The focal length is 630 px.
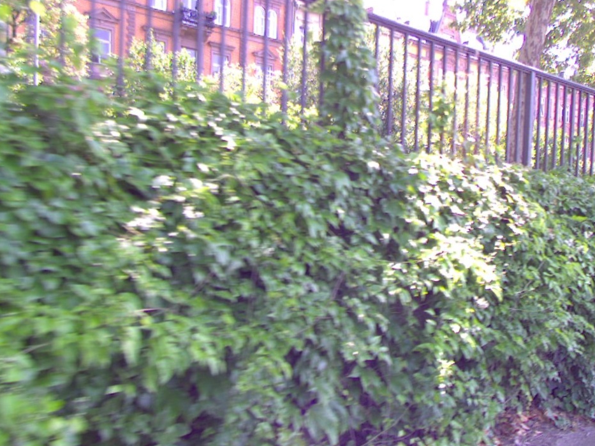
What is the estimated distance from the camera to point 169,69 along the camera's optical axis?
9.76 ft

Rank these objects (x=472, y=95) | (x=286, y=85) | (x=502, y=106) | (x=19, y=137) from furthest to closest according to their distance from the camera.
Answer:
(x=502, y=106) > (x=472, y=95) > (x=286, y=85) > (x=19, y=137)

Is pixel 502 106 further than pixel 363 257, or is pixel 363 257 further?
pixel 502 106

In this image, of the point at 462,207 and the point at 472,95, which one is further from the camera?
the point at 472,95

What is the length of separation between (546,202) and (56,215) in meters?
3.52

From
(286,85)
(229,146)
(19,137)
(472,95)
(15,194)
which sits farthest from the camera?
(472,95)

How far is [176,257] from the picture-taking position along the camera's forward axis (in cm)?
246

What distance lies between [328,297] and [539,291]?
6.08 ft

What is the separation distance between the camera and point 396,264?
3.40 metres

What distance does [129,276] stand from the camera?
2330 millimetres

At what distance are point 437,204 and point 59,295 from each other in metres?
2.46

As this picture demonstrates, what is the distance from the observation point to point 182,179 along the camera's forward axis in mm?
2737

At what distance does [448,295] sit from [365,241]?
563 millimetres

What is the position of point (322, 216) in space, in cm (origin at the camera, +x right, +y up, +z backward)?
(12, 3, -303)

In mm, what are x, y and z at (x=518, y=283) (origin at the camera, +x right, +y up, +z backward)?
(1452, -379, -4042)

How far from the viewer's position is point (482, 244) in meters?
4.04

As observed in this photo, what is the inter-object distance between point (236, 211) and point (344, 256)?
0.60 meters

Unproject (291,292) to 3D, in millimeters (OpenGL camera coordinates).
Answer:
(-24, -300, -2843)

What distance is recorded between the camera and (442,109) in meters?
4.33

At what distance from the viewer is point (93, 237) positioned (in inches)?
93.2

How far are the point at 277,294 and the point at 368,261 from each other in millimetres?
734

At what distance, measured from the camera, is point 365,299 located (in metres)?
3.48
